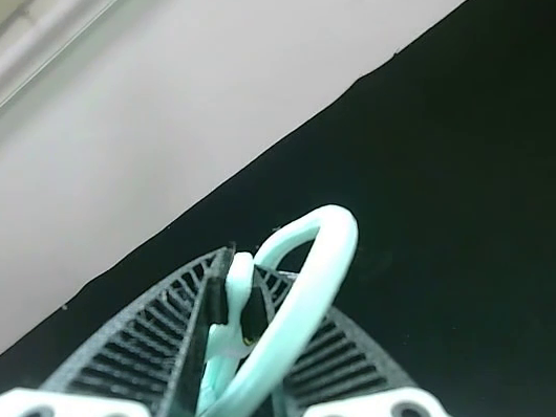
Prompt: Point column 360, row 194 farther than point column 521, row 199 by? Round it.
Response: 8cm

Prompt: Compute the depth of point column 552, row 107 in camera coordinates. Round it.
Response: 40cm

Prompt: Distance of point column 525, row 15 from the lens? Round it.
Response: 45cm

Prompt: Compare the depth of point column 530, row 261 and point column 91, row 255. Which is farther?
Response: point column 91, row 255

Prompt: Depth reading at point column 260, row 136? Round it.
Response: 52cm

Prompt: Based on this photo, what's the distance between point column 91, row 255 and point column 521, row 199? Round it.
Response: 43cm

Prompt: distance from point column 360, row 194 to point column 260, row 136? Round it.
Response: 13cm

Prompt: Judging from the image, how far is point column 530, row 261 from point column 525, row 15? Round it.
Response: 25cm

